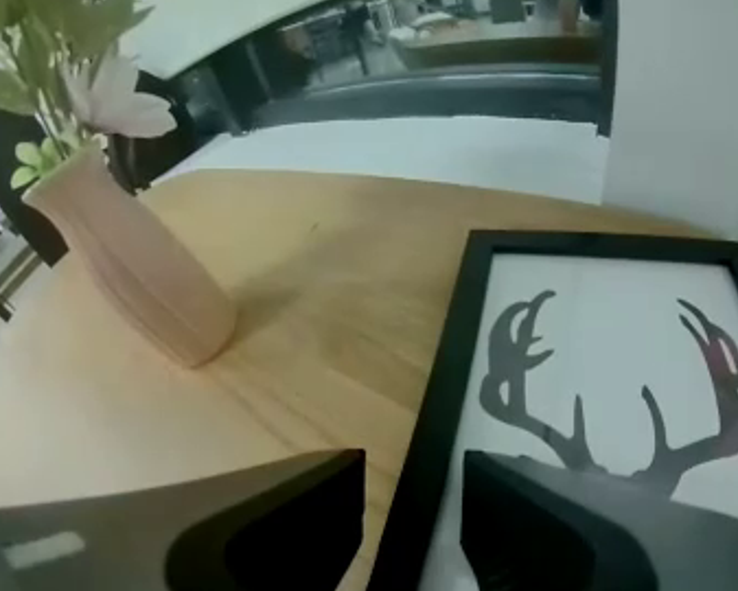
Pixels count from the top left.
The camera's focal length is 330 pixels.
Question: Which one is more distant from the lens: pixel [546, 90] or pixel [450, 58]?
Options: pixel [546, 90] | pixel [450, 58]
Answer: pixel [450, 58]

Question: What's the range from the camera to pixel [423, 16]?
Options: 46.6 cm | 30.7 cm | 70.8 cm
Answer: 46.6 cm

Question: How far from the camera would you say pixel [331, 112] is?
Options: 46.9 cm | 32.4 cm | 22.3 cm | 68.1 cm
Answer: 68.1 cm

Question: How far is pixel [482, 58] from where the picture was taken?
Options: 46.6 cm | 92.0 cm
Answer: 46.6 cm

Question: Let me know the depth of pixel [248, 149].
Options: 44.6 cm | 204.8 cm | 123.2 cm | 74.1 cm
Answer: 74.1 cm

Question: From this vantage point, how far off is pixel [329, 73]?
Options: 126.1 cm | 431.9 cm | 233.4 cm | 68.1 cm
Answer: 68.1 cm

